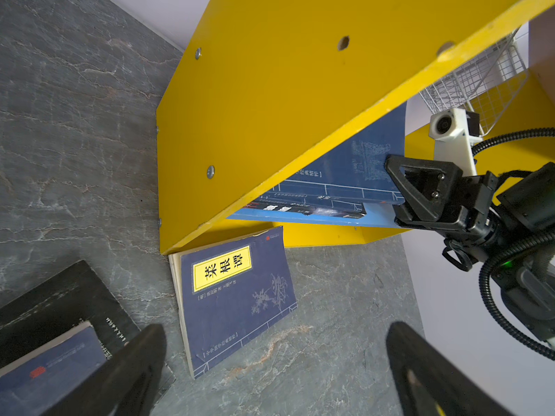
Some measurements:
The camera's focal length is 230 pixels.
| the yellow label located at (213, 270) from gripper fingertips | 8.1 in. |
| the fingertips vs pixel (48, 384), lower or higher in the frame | Higher. |
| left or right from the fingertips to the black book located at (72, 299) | Left. |
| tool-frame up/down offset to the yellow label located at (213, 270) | Down 4.3 in. |
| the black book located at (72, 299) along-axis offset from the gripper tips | 3.6 in. |
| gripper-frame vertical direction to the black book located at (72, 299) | Down. |
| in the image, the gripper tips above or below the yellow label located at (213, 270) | Below. |
